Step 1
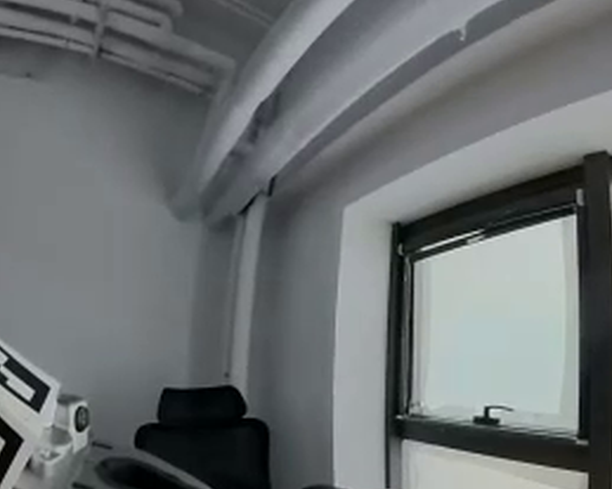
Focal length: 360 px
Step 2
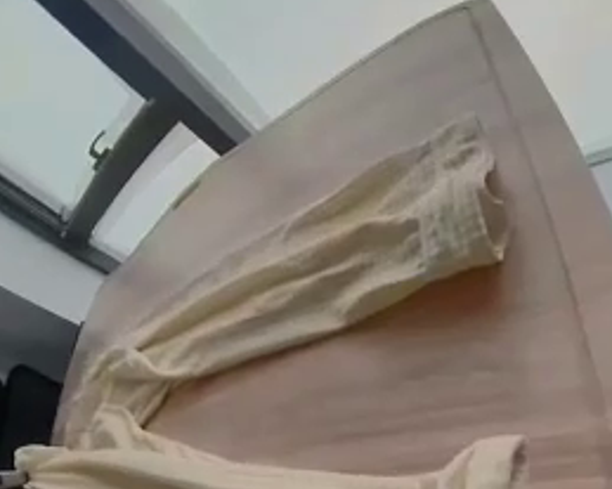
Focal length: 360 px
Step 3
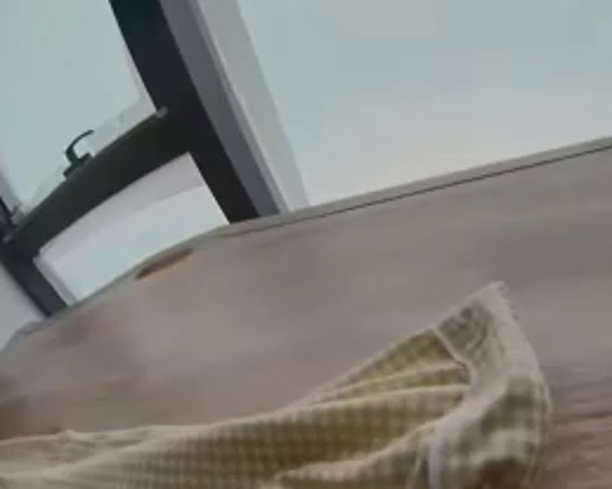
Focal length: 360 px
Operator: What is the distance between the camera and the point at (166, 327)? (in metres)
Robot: 0.35 meters
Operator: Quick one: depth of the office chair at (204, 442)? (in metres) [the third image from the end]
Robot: 1.32 meters
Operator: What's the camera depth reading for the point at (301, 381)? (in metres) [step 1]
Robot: 1.57 meters
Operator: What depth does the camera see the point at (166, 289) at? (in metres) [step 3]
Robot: 0.44 meters
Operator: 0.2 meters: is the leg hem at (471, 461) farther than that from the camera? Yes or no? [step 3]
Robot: no
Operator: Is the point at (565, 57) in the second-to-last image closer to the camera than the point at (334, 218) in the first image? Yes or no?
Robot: yes
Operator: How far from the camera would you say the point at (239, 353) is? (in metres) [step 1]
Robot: 1.83 meters
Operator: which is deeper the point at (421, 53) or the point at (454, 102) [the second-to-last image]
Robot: the point at (421, 53)
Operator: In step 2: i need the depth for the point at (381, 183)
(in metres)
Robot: 0.30 meters
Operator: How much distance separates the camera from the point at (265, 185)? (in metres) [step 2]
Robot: 0.51 meters
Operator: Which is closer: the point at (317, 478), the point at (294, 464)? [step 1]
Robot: the point at (317, 478)
